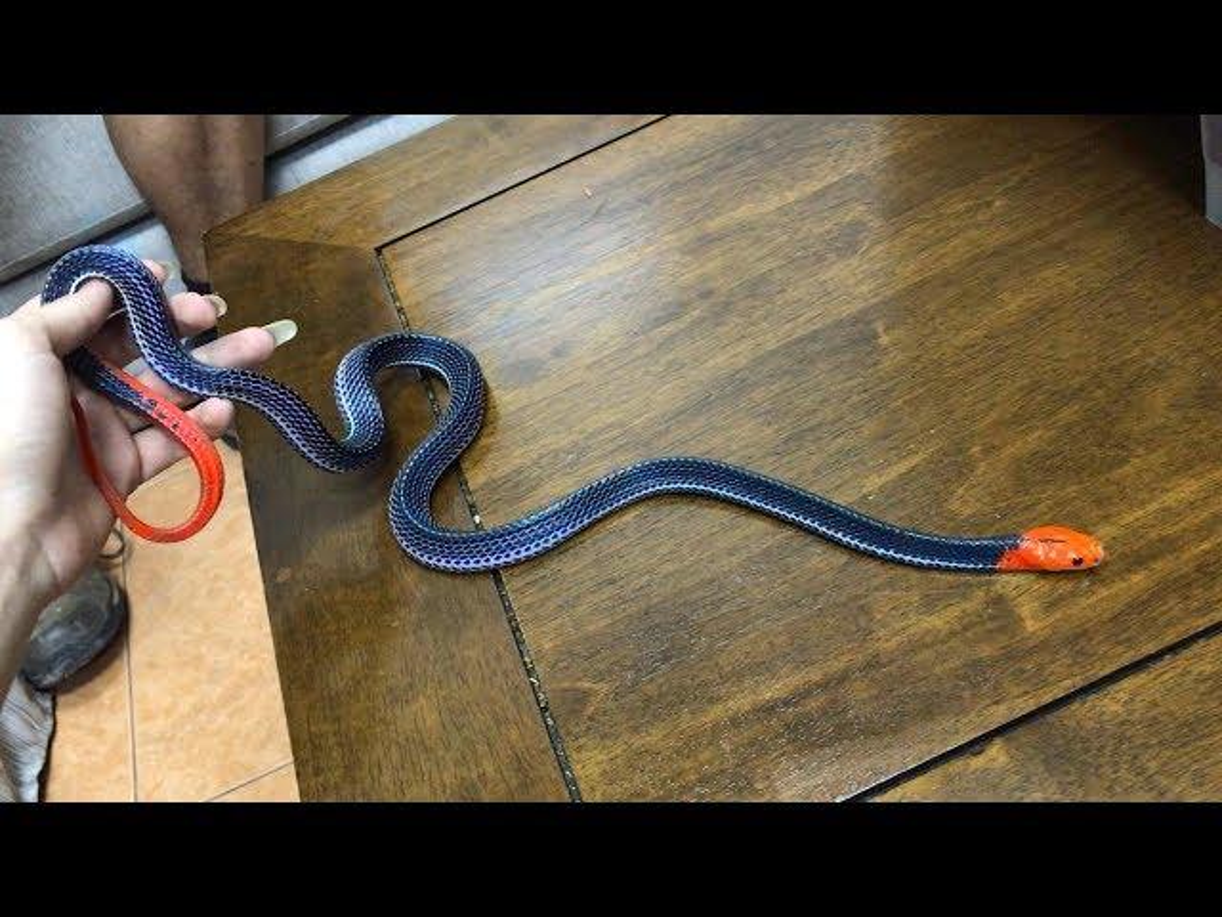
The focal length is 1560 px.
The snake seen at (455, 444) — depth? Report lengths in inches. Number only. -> 37.4
